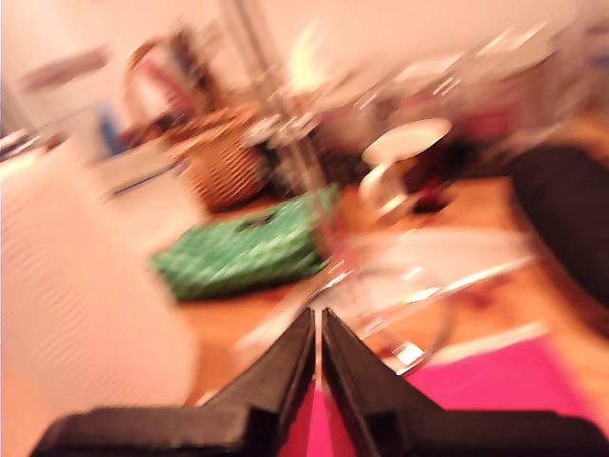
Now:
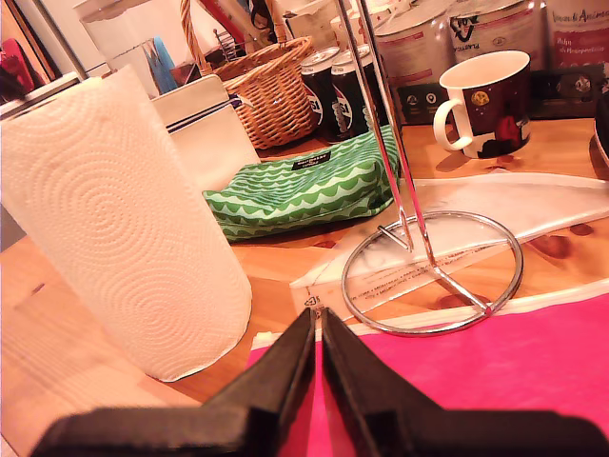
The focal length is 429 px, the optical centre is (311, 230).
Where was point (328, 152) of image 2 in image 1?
[273, 212]
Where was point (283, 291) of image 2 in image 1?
[230, 347]
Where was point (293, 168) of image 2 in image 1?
[240, 227]
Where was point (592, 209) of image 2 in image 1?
[508, 261]
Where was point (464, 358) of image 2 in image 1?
hidden
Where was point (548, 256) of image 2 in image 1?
[473, 305]
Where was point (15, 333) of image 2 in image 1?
out of view
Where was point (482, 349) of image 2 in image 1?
hidden
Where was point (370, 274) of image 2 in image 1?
hidden
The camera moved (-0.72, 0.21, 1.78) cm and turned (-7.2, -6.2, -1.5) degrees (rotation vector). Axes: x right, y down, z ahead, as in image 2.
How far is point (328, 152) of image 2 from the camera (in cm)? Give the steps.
Same point in image 1: (273, 212)
Lens distortion: small
Corrected for the turn = (273, 212) rotated by (7.2, 6.2, 1.5) degrees = (321, 157)
Shift in x = 321 − 328 = -7 px, too small to triangulate
Estimated depth ≈ 53.0 cm
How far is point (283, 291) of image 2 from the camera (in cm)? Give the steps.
Same point in image 1: (230, 347)
Lens distortion: small
Corrected for the turn = (230, 347) rotated by (7.2, 6.2, 1.5) degrees = (277, 288)
Shift in x = 277 − 283 = -6 px, too small to triangulate
Estimated depth ≈ 38.4 cm
